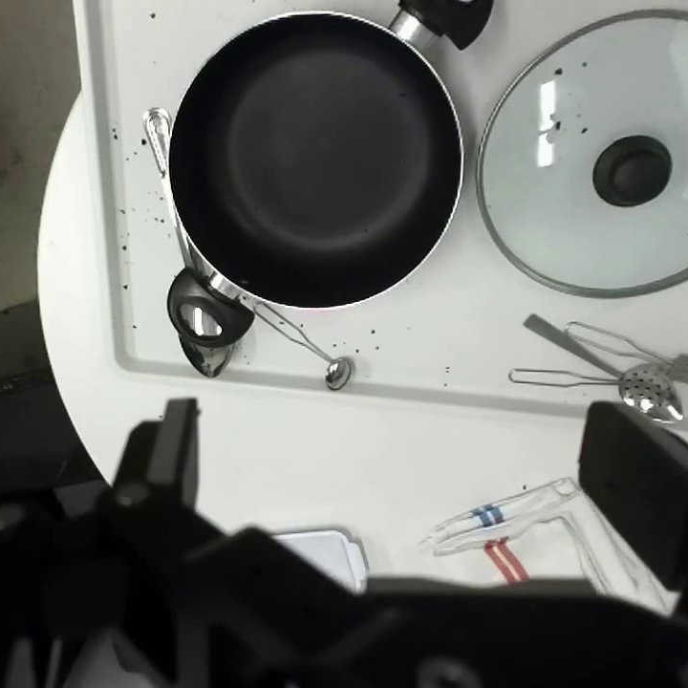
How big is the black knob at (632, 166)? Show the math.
Actual size ≈ 5.7 cm
Endpoints: (632, 136), (632, 205)
Size in pixels = 205 - 136 = 69 px
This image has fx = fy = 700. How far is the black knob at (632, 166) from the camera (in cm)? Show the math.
Distance from the camera = focal length * actual size / size in pixels = 700 * 5.7 / 69 = 57.8 cm
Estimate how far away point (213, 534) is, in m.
0.107
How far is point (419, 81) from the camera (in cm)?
61.3
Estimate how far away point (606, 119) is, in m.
0.613
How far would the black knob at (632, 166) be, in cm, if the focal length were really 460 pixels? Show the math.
Distance from the camera = focal length * actual size / size in pixels = 460 * 5.7 / 69 = 38.0 cm
